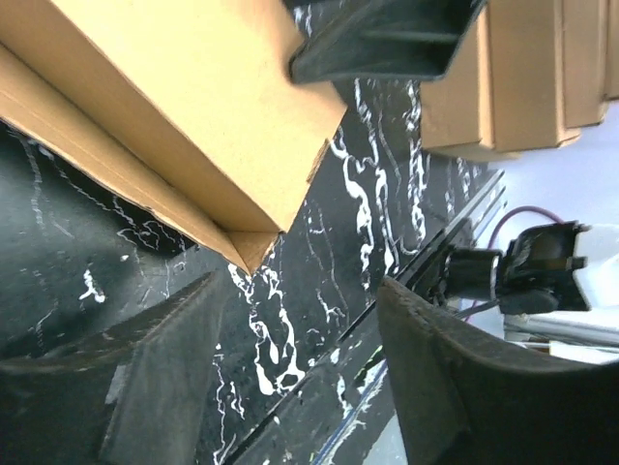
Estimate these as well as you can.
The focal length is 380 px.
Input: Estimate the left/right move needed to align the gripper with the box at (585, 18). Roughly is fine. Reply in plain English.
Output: To be in line with the box at (585, 18), the fingertips should slide 26 centimeters right.
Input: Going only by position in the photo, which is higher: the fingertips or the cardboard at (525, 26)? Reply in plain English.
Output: In the photo, the cardboard at (525, 26) appears higher than the fingertips.
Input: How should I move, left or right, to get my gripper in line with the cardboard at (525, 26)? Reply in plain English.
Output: Aligning the TCP with the cardboard at (525, 26) requires a shift to the right.
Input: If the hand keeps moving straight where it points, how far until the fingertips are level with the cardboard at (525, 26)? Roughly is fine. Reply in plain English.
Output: The approach-axis offset between the TCP and the cardboard at (525, 26) is 32 centimeters.
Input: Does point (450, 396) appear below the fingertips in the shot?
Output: Yes.
